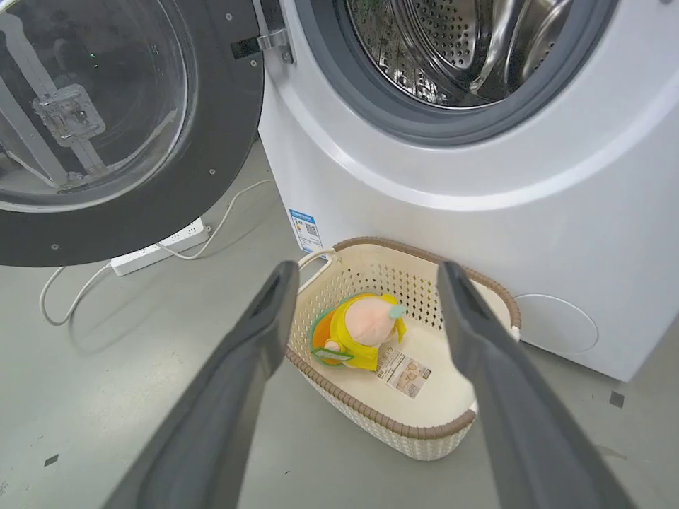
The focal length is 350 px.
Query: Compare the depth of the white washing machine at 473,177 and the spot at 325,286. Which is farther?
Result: The spot at 325,286.
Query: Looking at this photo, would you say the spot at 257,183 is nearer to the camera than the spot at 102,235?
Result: Nope.
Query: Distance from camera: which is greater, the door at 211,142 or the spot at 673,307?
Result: The door at 211,142.
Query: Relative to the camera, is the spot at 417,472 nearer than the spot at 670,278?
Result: Nope.
